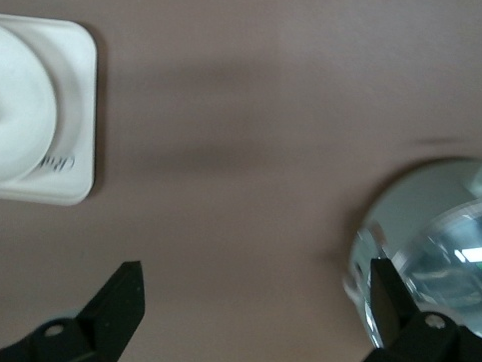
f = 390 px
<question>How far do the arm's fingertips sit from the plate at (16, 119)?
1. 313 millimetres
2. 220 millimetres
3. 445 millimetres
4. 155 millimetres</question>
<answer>3</answer>
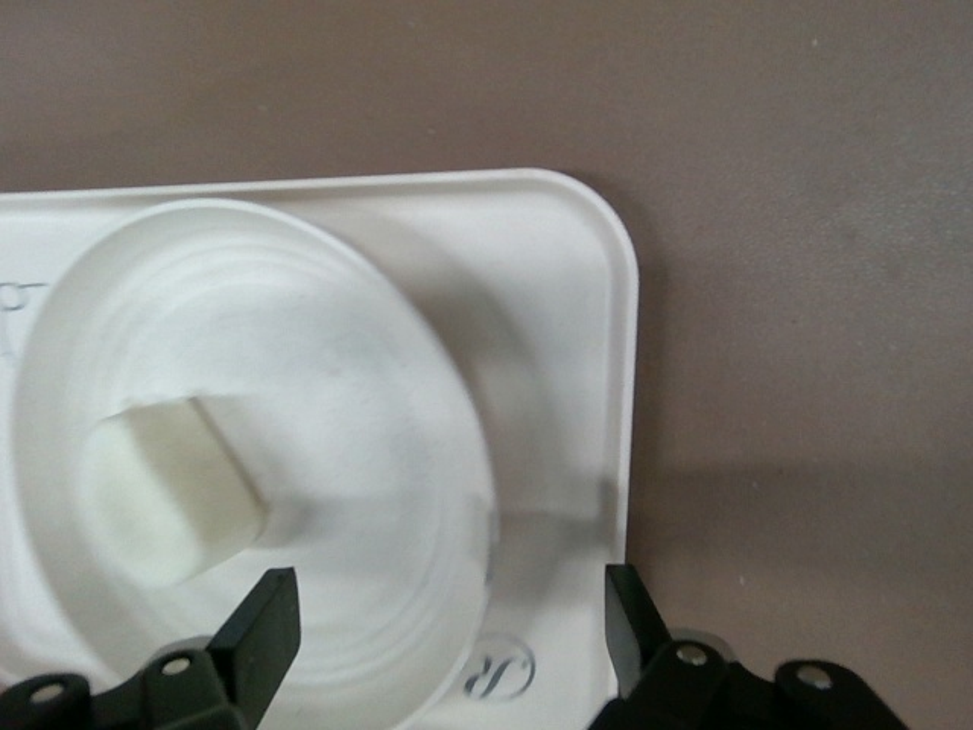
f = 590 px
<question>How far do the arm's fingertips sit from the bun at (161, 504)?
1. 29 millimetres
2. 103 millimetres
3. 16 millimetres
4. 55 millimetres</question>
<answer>2</answer>
